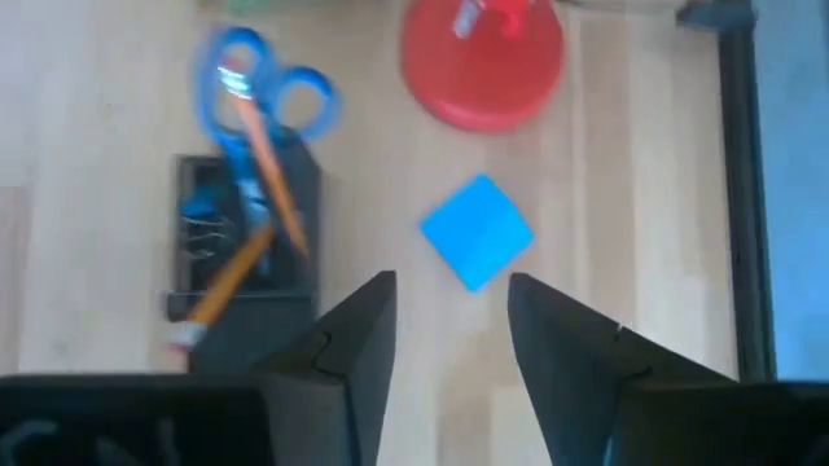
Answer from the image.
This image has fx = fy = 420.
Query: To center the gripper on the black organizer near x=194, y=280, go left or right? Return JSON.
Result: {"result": "left"}
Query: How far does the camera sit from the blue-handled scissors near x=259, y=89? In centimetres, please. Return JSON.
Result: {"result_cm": 25.5}
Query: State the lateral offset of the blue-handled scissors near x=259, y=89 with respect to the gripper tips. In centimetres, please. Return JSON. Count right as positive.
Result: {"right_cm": -10.4}
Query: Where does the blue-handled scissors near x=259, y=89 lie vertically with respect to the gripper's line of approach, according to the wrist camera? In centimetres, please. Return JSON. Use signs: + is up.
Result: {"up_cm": 4.8}
